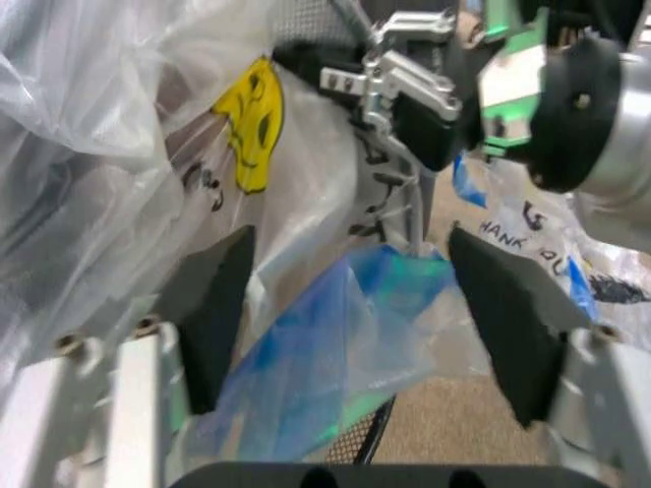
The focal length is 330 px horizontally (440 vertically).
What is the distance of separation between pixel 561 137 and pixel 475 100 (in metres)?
0.055

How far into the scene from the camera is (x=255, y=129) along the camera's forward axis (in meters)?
0.212

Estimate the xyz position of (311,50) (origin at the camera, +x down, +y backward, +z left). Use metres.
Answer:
(-0.096, -0.216, 0.008)

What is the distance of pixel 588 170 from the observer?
19.3 cm

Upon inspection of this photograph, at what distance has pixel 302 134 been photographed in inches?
8.54

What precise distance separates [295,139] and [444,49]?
0.098 m

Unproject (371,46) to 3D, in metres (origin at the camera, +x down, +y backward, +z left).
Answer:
(-0.095, -0.208, -0.030)

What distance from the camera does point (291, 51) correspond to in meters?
0.216

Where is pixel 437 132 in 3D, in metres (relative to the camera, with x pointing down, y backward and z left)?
(-0.049, -0.190, -0.066)

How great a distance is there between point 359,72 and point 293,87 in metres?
0.044

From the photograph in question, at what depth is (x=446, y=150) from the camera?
192 mm

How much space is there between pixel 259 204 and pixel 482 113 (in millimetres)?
139

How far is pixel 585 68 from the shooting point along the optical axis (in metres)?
0.185

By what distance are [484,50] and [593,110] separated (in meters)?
0.066

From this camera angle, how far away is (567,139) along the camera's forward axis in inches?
7.52

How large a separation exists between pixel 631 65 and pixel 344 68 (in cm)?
15.9

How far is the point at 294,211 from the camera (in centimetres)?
20.7

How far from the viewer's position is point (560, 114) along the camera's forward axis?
188mm
